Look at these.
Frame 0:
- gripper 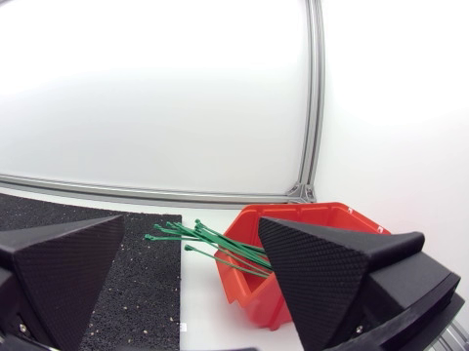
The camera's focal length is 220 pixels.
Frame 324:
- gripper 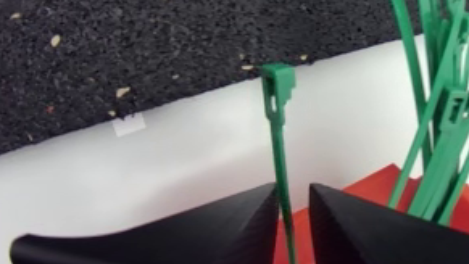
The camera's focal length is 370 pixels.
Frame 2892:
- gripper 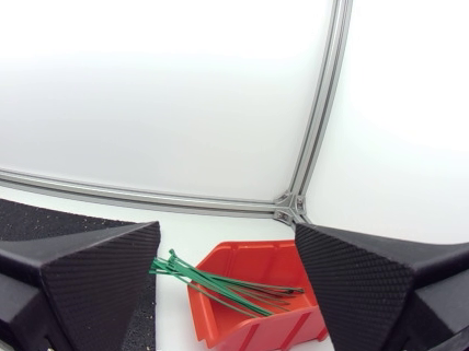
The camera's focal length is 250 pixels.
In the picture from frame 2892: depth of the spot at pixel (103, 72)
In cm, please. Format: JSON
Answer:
{"estimate_cm": 49.4}
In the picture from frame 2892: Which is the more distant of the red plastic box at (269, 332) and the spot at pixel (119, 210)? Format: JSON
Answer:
{"estimate": "spot at pixel (119, 210)"}
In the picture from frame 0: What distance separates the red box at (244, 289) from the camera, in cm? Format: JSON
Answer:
{"estimate_cm": 23.1}
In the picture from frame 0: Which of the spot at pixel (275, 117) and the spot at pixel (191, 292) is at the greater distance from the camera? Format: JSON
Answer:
{"estimate": "spot at pixel (275, 117)"}
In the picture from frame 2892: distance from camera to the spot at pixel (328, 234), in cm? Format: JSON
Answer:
{"estimate_cm": 8.0}
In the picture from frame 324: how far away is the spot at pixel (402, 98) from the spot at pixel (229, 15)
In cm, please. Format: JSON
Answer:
{"estimate_cm": 11.6}
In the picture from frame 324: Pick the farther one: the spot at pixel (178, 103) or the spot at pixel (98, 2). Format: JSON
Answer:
{"estimate": "spot at pixel (178, 103)"}
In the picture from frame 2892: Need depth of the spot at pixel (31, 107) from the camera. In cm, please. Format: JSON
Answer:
{"estimate_cm": 47.4}
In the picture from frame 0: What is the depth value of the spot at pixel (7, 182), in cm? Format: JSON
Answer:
{"estimate_cm": 45.0}
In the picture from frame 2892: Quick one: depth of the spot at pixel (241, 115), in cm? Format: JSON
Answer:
{"estimate_cm": 61.3}
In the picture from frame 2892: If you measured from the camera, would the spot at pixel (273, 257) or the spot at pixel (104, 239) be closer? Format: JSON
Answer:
{"estimate": "spot at pixel (104, 239)"}
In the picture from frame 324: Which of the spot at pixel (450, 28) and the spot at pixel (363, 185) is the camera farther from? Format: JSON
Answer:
{"estimate": "spot at pixel (363, 185)"}
